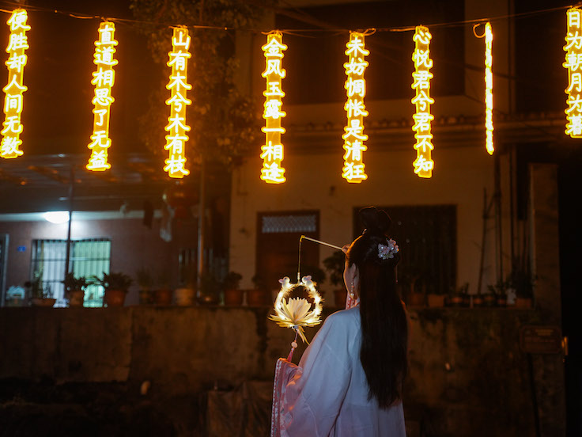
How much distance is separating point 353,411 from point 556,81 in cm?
858

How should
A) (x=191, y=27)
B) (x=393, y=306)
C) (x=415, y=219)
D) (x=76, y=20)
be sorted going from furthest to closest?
1. (x=76, y=20)
2. (x=415, y=219)
3. (x=191, y=27)
4. (x=393, y=306)

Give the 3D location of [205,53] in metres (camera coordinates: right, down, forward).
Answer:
(-1.24, -2.38, 9.34)

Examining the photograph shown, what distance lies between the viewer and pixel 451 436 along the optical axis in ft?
24.2

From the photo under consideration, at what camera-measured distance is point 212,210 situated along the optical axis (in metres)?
11.3

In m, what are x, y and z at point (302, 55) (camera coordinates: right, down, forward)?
(0.20, -2.80, 11.07)

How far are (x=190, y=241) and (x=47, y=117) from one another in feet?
11.5

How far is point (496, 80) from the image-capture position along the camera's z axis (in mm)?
10102

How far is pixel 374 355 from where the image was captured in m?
3.69

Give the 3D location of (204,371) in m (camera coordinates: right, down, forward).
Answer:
(-1.08, 1.91, 8.09)

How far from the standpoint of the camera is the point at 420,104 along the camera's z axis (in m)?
7.42

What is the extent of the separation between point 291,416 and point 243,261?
7.02 meters

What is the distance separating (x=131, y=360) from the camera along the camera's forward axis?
8258mm

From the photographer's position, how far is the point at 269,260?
35.2 ft

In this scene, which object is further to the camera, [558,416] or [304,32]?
[304,32]

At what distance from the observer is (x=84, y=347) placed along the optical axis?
8.41m

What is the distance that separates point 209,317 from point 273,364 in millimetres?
1010

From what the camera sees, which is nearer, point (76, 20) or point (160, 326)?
point (160, 326)

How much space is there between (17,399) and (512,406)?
606 cm

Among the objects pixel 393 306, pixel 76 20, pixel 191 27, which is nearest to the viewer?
pixel 393 306

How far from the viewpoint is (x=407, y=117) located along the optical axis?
10312mm

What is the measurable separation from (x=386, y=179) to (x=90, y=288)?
6264 millimetres

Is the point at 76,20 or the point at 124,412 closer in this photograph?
the point at 124,412
